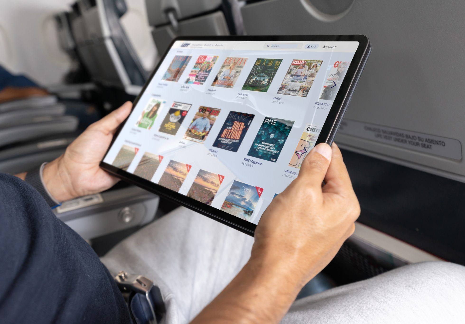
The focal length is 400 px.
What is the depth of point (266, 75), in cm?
43.7
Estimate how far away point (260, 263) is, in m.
0.327
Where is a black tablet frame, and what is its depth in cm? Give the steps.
Position in the image: (323, 135)
Edge pixels: (146, 189), (369, 44)
Size in pixels = sqrt((369 - 146)^2 + (189 - 44)^2) = 266 px
Physical size: about 25.8 cm
Depth = focal length * physical size / size in pixels = 400 * 25.8 / 266 = 38.8 cm
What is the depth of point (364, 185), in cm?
57.1
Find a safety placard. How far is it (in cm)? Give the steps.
Position in the image: (403, 139)
Edge pixels: (340, 126), (461, 151)
Size in pixels = sqrt((461 - 340)^2 + (151 - 126)^2) = 124 px
Physical size: about 14.2 cm
Depth = focal length * physical size / size in pixels = 400 * 14.2 / 124 = 45.8 cm
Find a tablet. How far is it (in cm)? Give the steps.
Position in the image: (234, 118)
Edge pixels: (121, 178), (368, 49)
Size in pixels = sqrt((368 - 121)^2 + (178 - 49)^2) = 279 px
Physical size: about 30.1 cm
Depth = focal length * physical size / size in pixels = 400 * 30.1 / 279 = 43.2 cm
